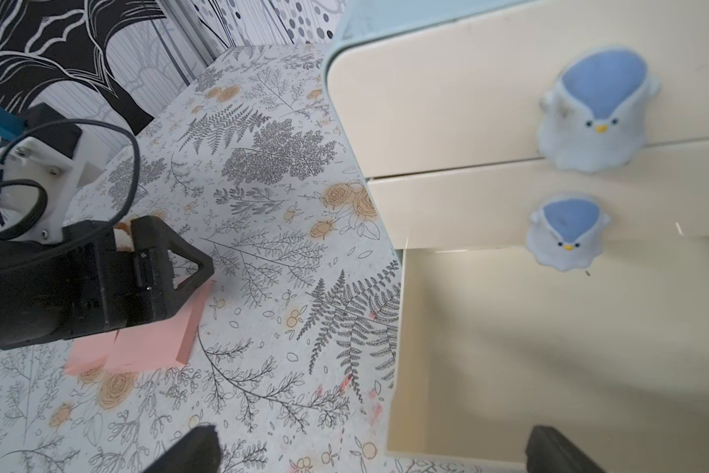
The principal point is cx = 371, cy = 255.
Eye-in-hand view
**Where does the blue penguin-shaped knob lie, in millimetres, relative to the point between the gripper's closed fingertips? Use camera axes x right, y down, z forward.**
(58, -87, -7)

